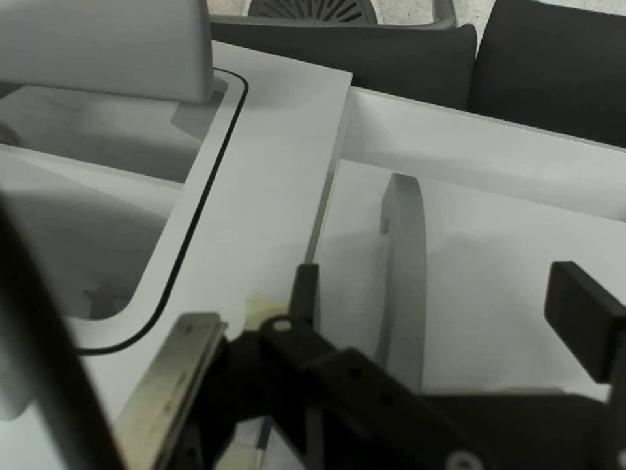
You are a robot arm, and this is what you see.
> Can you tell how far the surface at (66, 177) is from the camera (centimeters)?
About 24.0 cm.
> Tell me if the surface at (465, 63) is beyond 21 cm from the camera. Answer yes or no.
Yes
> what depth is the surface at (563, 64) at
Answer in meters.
0.350 m or so.
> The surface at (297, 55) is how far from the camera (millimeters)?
The camera is 380 mm from the surface at (297, 55).
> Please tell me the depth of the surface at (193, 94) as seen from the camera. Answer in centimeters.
The surface at (193, 94) sits about 21.3 cm away.
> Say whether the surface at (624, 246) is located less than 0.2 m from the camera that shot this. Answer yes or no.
No
